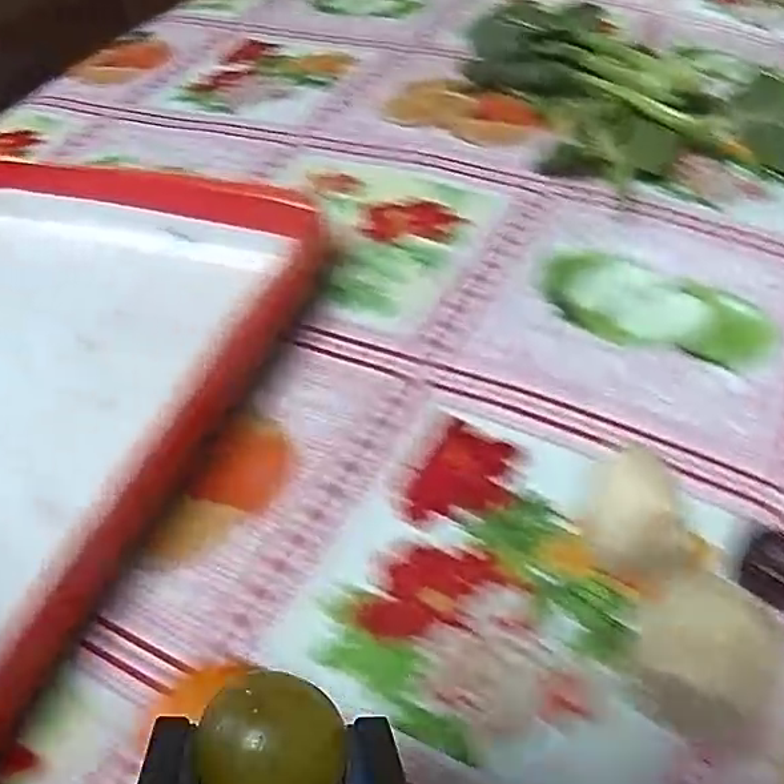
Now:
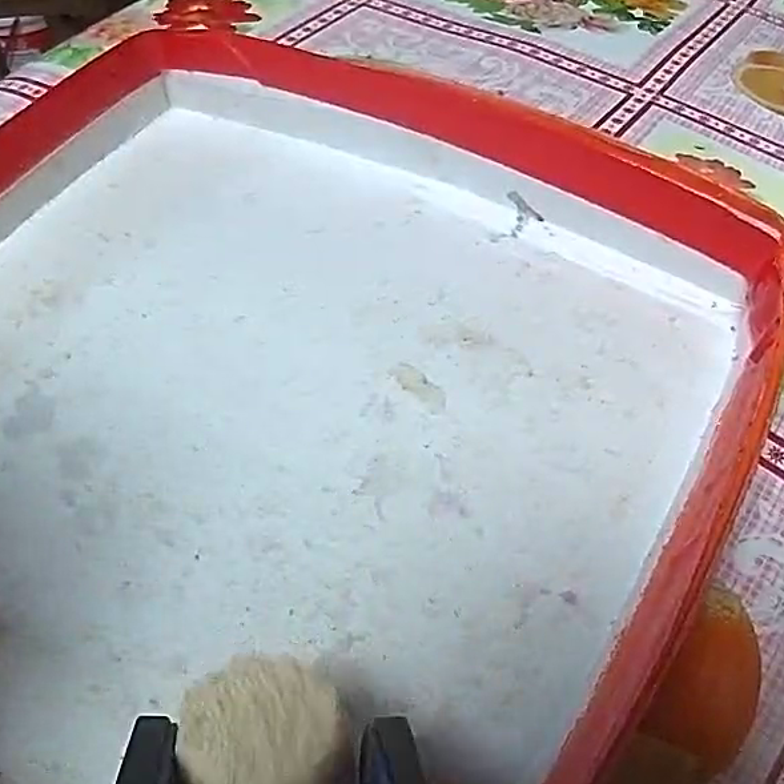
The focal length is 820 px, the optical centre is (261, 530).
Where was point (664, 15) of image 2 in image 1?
[340, 72]
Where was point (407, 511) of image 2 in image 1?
[82, 415]
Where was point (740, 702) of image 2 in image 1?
[274, 478]
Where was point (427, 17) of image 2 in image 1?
[157, 118]
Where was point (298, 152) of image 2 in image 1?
[50, 232]
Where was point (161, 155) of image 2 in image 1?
out of view
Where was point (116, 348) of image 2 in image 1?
out of view
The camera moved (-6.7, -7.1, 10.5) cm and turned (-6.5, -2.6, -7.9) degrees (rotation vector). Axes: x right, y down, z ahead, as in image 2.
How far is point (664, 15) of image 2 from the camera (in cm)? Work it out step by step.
In image 1: (340, 72)
Lens distortion: too large to triangulate
Estimated depth ≈ 25.2 cm
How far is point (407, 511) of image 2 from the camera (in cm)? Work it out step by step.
In image 1: (82, 415)
Lens distortion: small
Without the rotation = (82, 415) rotated by (6.5, 2.6, 7.9) degrees = (141, 298)
Parallax in x = 141 - 407 = -266 px
Pixels from centre = 141 - 261 = -120 px
Depth = (focal length * move right - pixels from centre * move ahead) / parallax = (820 * (-6.7) - (-120) * 10.5) / (-266) = (-5494 - (-1260)) / (-266) = -4234 / (-266) = 15.9 cm
